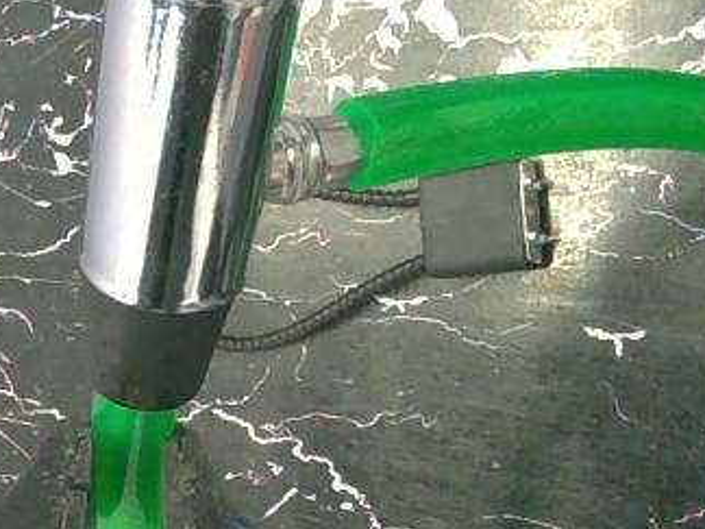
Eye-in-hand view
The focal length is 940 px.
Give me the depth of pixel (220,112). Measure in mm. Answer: 101 millimetres
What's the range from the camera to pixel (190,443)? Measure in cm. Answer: 12.7 centimetres
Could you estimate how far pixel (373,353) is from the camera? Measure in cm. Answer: 32.8 centimetres
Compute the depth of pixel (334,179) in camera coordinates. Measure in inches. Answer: 4.9 inches
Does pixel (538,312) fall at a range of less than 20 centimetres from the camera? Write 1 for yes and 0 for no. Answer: 0
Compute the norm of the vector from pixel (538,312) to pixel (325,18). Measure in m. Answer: 0.120 metres
